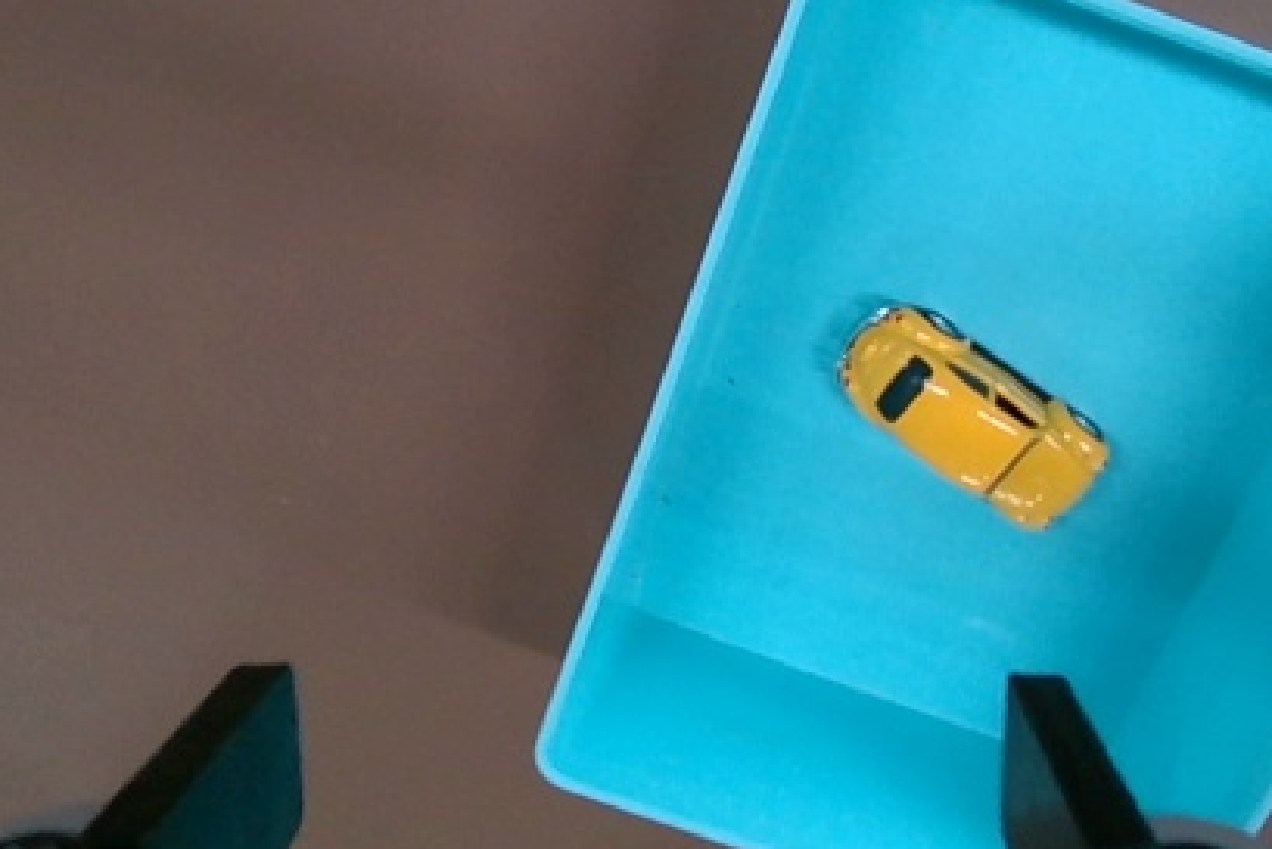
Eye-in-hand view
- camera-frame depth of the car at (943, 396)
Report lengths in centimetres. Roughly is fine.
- ~44 cm
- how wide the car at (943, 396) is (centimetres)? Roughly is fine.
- ~5 cm
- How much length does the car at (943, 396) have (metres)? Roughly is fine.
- ~0.11 m
